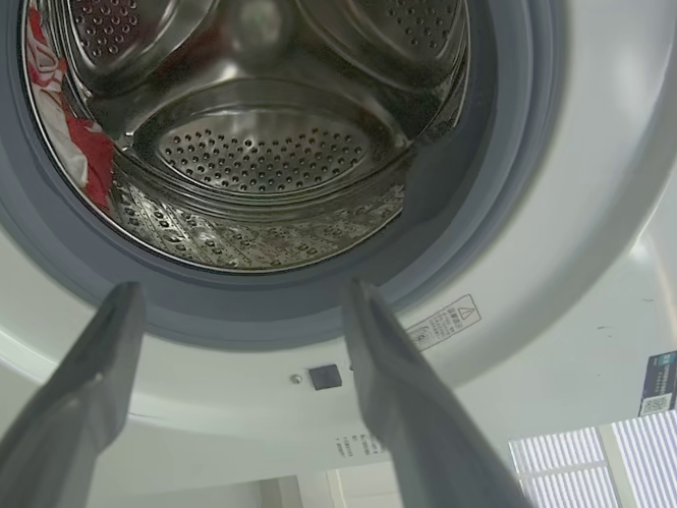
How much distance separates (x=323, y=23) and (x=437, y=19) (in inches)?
5.32

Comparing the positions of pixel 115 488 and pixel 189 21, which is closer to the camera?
pixel 115 488

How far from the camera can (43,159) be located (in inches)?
13.79

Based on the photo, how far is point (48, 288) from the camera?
332 mm

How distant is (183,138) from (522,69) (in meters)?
0.530

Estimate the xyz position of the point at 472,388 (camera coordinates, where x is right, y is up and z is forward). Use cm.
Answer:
(9.5, -9.8, 38.2)

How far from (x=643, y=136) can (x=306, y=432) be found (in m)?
0.299

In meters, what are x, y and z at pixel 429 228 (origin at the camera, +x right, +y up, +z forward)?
(0.058, 0.017, 0.345)

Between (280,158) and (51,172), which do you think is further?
(280,158)

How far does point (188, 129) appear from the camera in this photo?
27.28 inches

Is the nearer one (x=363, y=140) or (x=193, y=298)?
(x=193, y=298)

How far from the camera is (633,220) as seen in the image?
321 mm

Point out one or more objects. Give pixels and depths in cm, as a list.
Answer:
- drum (265, 148): 72.2 cm

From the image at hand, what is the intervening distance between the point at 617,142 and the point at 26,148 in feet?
1.229

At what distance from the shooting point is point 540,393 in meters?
0.389

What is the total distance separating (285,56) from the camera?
64.8cm

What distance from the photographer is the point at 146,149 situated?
70.1 centimetres

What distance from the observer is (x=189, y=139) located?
700 millimetres
